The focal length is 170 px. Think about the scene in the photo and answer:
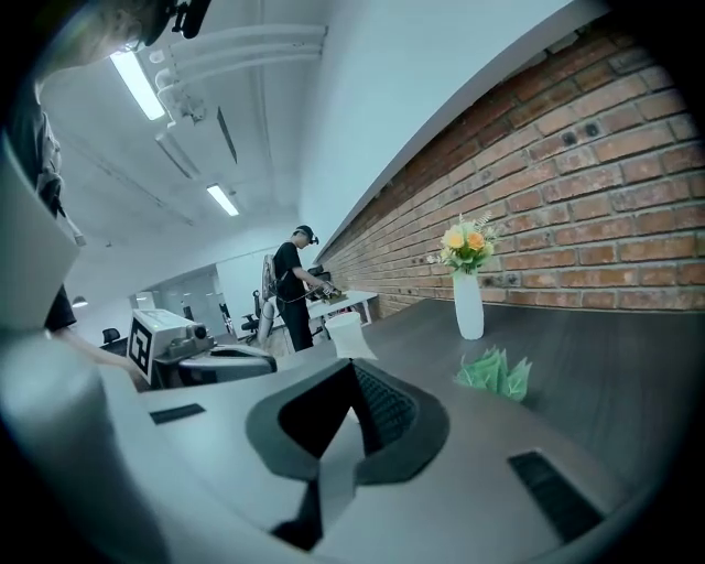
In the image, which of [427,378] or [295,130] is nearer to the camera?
[427,378]

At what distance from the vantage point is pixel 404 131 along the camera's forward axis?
49.5 centimetres

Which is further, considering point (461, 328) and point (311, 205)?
point (311, 205)

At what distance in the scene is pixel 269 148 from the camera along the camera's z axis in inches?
78.90

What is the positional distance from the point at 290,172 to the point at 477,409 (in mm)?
3733

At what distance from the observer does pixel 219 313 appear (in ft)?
12.659

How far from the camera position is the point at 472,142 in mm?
401

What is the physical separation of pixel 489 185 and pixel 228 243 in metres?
4.854

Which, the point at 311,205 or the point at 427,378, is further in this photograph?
the point at 311,205

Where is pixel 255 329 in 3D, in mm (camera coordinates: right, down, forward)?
(-2443, 1272, 3693)

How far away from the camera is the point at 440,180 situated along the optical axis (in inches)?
23.14

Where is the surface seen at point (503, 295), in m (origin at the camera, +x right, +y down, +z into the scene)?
(0.546, 0.061, 0.477)

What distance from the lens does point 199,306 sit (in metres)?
3.646

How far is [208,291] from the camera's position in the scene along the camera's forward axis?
3758mm

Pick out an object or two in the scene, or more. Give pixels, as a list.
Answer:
- leaves (498, 372)

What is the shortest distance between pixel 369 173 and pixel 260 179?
2.970 metres

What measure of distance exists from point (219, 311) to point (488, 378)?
5.423 metres

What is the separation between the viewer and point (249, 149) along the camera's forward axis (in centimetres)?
188.9
